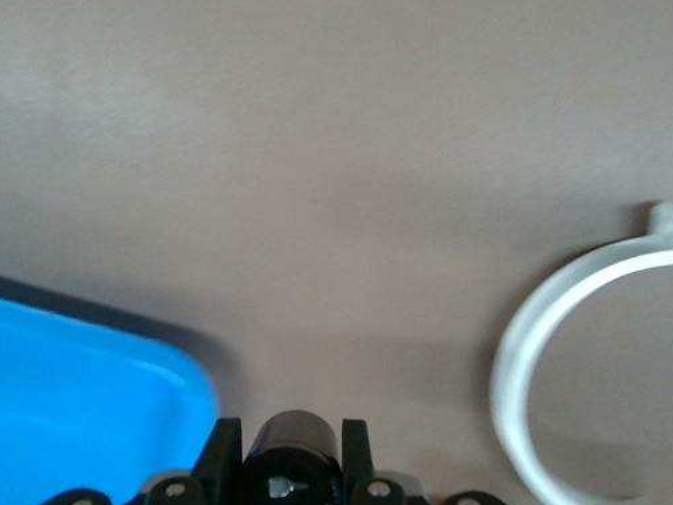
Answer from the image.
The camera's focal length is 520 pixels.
The depth of the capacitor at x=287, y=481 is 5.2 in.
As far as I can tell, the surface at x=73, y=99 is 10.1 in from the camera.
The surface at x=377, y=255 appears at a camera distance of 10.8 in.
